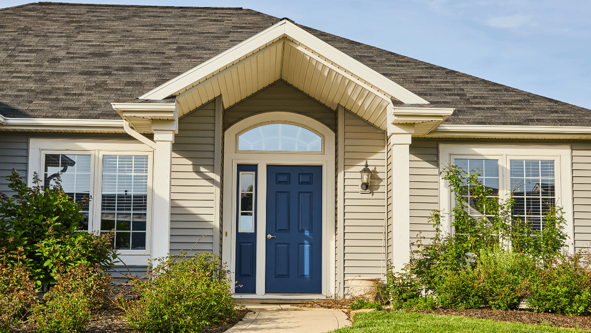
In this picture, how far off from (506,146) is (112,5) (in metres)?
8.03

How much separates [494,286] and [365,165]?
7.85ft

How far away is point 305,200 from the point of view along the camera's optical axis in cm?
726

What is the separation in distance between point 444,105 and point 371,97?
163cm

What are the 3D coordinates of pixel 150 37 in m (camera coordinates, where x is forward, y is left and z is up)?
(8.36, 2.57, 2.28)

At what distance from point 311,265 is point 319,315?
1518 millimetres

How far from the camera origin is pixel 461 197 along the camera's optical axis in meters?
6.38

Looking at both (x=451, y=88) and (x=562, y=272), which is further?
(x=451, y=88)

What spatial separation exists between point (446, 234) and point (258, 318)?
3009 millimetres

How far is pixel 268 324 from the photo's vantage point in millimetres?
4977

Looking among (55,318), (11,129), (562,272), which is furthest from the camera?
(11,129)

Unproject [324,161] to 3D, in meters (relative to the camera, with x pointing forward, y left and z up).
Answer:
(7.27, -0.44, 0.08)

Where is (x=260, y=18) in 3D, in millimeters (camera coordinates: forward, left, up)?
(9039, 668, 2827)

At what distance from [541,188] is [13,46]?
8.77 m

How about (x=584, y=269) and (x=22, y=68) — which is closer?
(x=584, y=269)

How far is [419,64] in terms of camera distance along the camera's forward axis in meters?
8.15

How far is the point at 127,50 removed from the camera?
7.93 meters

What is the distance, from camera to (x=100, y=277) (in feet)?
15.8

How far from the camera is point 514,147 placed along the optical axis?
22.7ft

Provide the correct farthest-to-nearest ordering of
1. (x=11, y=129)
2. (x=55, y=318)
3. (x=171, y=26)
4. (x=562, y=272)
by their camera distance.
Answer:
(x=171, y=26) > (x=11, y=129) > (x=562, y=272) > (x=55, y=318)

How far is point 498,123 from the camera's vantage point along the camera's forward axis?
6754 millimetres

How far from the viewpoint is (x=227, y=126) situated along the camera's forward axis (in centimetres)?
723

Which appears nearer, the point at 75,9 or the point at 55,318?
the point at 55,318
